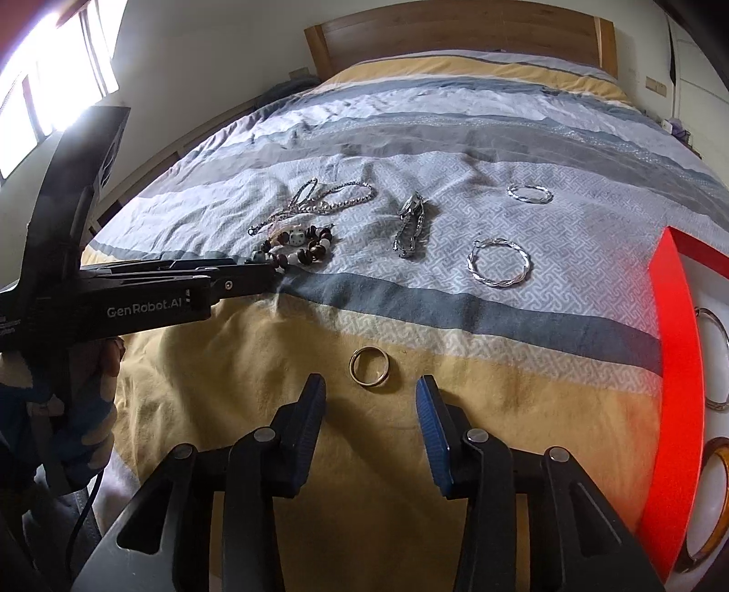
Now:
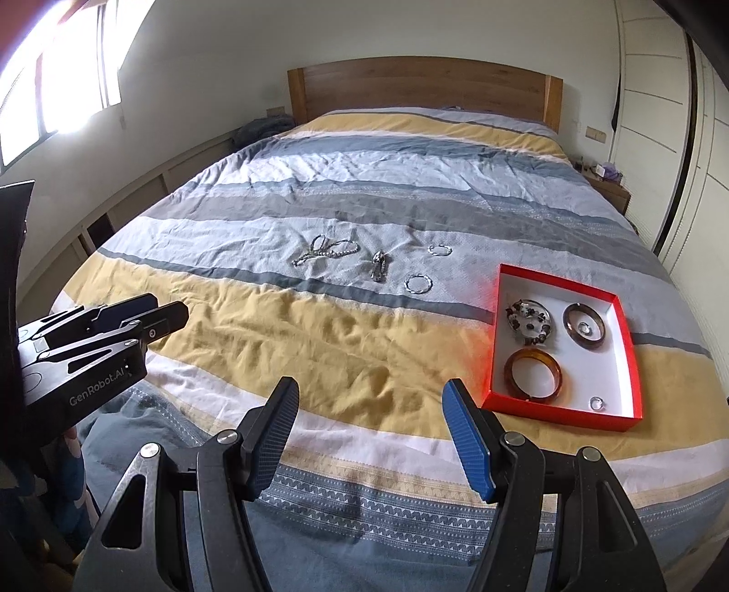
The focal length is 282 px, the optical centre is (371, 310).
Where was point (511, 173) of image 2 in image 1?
[587, 110]
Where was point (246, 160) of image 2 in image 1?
[260, 121]
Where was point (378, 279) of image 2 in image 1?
[408, 252]
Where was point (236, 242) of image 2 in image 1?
[196, 210]
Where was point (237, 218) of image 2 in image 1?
[218, 179]
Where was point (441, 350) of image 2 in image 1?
hidden
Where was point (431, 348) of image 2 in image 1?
hidden
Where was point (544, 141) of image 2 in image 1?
[608, 86]
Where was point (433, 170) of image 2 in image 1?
[489, 101]
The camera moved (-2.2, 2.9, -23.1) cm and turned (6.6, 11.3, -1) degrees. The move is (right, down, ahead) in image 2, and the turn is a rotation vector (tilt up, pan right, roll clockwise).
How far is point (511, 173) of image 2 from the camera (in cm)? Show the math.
Same point in image 1: (587, 110)
Lens distortion: too large to triangulate
Depth ~ 78.5 cm
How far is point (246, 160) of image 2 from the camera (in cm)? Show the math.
Same point in image 1: (260, 121)
Lens distortion: too large to triangulate
Depth ~ 107.5 cm
